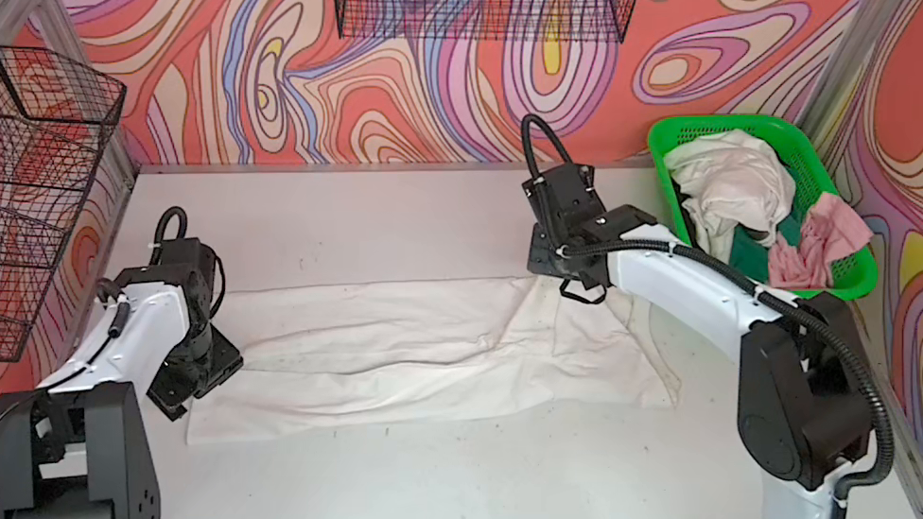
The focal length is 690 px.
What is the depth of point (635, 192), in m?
1.21
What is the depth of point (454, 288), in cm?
106.0
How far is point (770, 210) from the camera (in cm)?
102.8
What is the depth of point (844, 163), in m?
1.14
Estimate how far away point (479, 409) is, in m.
0.93
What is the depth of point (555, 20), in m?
1.07
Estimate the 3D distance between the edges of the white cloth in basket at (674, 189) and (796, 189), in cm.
17.9
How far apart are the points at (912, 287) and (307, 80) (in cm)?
95.5
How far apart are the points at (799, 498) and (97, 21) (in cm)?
107.5
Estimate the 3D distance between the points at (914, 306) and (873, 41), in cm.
41.0
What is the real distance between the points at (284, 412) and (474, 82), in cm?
60.7
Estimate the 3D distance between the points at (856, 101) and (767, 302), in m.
0.73
